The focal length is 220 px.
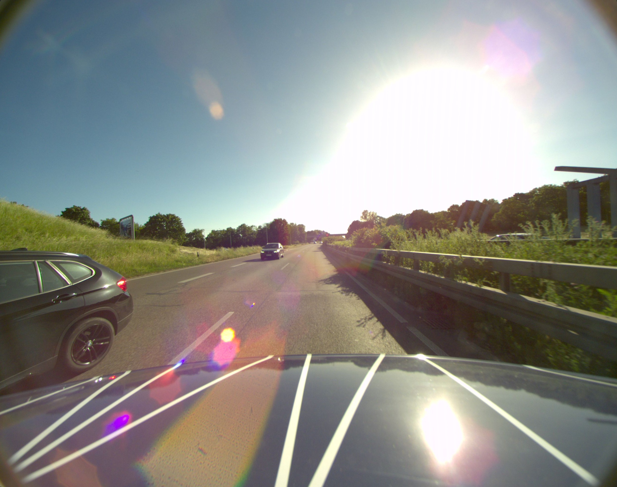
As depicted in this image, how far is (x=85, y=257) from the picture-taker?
1257cm

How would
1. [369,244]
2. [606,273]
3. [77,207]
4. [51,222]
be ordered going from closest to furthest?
[606,273] → [369,244] → [51,222] → [77,207]

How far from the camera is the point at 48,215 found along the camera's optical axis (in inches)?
839

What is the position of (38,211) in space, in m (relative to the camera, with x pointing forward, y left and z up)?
(20.97, 26.20, 3.27)

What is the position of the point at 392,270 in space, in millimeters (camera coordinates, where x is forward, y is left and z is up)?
(6698, -2573, -765)

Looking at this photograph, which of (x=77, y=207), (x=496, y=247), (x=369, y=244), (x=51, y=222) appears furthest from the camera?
(x=77, y=207)

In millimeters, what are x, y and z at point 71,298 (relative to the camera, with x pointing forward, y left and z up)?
(2655, 2921, -643)

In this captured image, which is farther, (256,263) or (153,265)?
(256,263)

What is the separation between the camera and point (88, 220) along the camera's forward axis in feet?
205

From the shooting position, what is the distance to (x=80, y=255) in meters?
12.7

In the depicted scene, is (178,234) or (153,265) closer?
(153,265)

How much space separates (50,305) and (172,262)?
1511 cm

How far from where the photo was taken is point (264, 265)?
1595 cm

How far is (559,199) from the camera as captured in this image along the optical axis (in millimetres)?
67339

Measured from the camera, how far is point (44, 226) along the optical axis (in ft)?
59.7

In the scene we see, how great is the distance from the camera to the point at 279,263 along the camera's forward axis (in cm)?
1756

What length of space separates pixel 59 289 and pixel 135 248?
59.9 ft

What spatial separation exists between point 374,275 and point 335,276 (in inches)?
95.9

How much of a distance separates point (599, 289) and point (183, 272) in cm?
1585

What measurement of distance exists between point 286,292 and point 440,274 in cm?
461

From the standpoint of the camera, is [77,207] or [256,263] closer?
[256,263]

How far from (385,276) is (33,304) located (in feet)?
23.3

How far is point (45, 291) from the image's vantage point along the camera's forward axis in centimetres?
277
